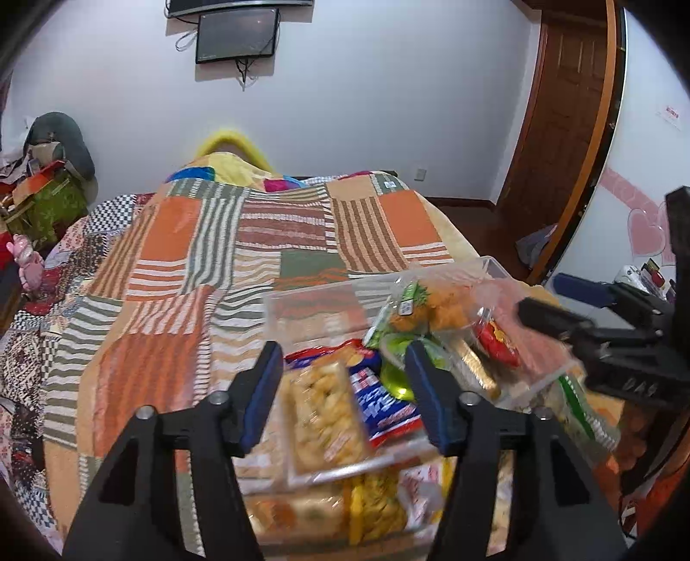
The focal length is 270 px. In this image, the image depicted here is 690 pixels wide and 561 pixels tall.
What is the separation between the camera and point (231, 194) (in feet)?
1.869

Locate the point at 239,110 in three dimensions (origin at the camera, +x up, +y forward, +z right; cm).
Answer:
(86.9, 108.7, -54.6)

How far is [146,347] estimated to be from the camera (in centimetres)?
26.0

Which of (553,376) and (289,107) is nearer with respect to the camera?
(553,376)

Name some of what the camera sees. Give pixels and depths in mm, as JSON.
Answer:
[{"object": "blue packet", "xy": [380, 406], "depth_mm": 178}]

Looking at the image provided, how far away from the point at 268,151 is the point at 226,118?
0.313m

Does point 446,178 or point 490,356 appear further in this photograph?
point 446,178

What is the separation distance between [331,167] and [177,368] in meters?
1.470

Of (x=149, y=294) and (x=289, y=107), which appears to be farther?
(x=289, y=107)

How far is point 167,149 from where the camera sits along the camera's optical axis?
105.5 cm

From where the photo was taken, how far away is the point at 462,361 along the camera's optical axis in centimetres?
21.1

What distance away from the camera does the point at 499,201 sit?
6.409ft

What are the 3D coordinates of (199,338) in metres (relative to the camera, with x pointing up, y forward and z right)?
(-0.072, 0.282, -0.177)

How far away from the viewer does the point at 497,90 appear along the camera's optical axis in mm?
1338

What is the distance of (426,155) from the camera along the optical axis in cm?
161.6

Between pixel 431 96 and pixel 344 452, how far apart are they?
179.9 cm

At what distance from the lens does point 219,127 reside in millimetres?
1104

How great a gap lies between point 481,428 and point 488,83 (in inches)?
83.68
